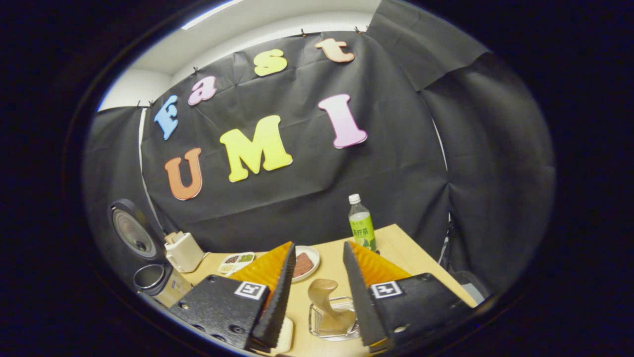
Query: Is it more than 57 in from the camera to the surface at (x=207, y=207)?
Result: No
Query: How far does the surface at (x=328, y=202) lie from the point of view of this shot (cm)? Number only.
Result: 78.3
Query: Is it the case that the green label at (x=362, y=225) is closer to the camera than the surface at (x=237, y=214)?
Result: Yes
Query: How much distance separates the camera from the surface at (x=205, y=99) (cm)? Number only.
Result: 67.9
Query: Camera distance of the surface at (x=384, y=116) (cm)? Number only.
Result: 69.0
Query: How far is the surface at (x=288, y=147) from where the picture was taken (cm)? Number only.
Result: 77.2
